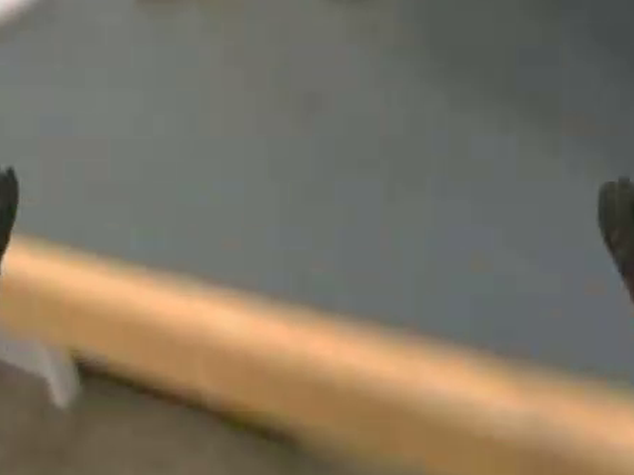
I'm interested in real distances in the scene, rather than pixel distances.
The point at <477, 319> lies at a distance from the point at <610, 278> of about 43 millimetres.
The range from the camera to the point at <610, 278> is 222 millimetres.
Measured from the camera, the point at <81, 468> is 1250 millimetres away.
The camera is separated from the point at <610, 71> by 318 millimetres.
